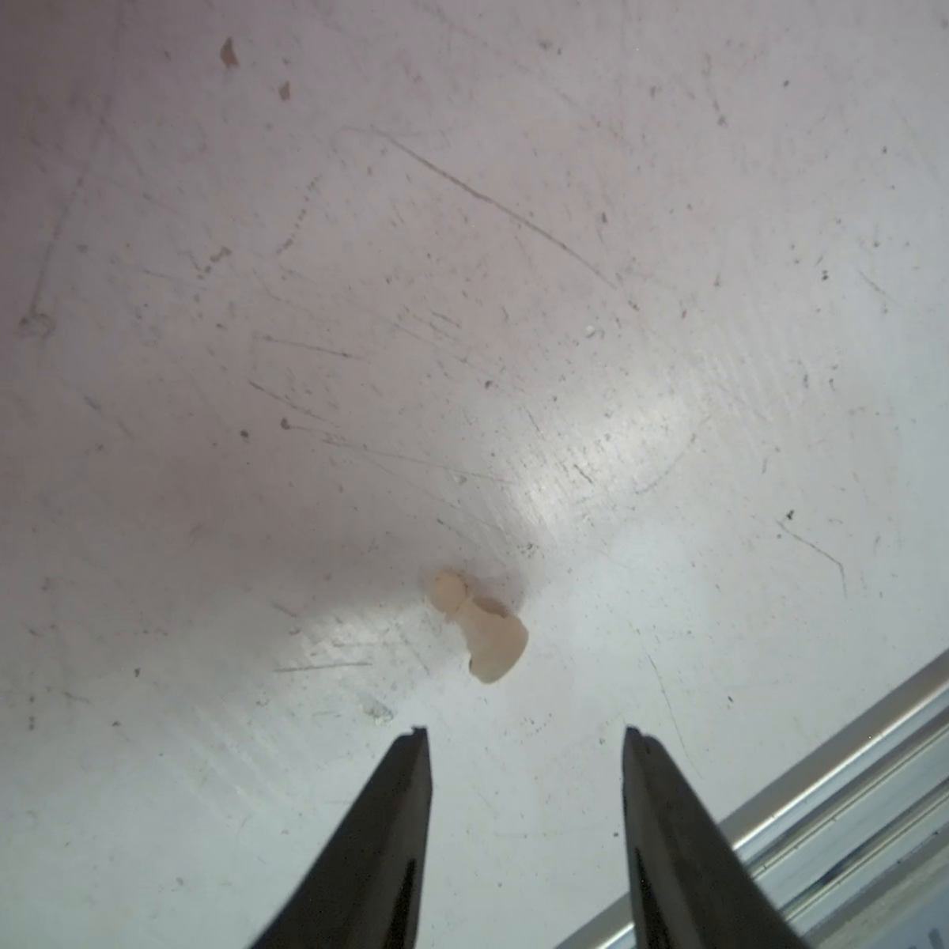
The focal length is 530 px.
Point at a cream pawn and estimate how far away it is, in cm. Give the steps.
Location: (483, 629)
Edges: (450, 571), (510, 670)
Size in the image = sqrt((510 - 450)**2 + (670 - 571)**2) = 116 px
Real size ~ 2.9 cm
Distance = focal length * real size / size in the image = 530 * 2.9 / 116 = 13.2 cm
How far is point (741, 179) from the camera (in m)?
0.117
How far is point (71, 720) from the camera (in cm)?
11.1
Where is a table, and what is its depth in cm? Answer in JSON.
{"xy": [829, 246], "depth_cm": 12.6}
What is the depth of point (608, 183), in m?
0.110
